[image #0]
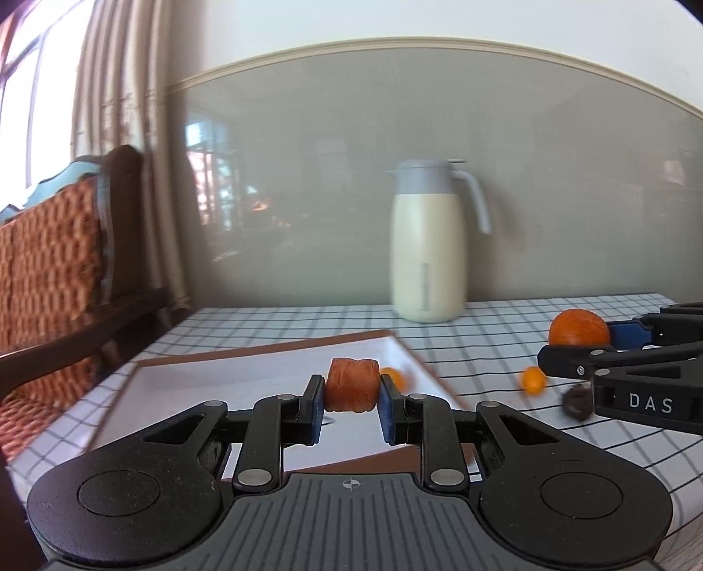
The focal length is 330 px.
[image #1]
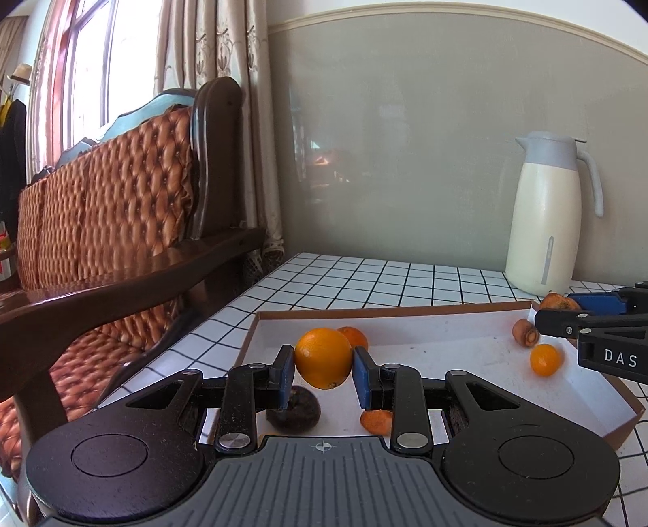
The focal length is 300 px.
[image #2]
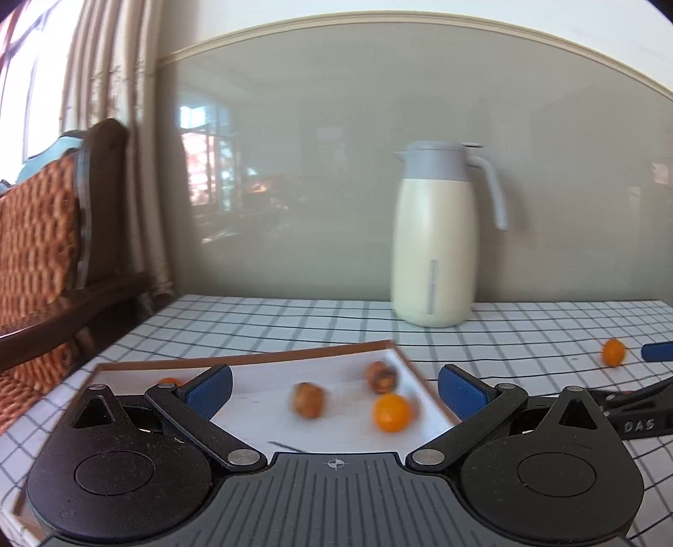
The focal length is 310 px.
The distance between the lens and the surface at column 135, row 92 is 19.2 inches.
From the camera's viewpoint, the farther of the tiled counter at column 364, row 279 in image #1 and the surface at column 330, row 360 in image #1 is the tiled counter at column 364, row 279 in image #1.
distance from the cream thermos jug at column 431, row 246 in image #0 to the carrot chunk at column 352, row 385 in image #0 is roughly 16.6 inches
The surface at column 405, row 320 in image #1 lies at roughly 12.6 inches from the camera.
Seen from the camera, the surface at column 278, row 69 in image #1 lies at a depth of 22.8 inches.
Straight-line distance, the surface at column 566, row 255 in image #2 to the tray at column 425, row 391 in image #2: 20.0 inches.
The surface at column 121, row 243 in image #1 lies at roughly 23.3 inches from the camera.
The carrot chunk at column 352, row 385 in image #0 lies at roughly 5.4 inches from the camera.
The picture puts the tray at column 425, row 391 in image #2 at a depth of 10.1 inches.
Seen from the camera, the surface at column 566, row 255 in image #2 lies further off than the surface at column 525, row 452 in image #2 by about 18.5 inches.
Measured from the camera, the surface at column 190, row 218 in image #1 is 21.3 inches away.
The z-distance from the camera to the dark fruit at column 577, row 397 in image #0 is 10.6 inches.
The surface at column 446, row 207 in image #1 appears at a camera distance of 22.4 inches.
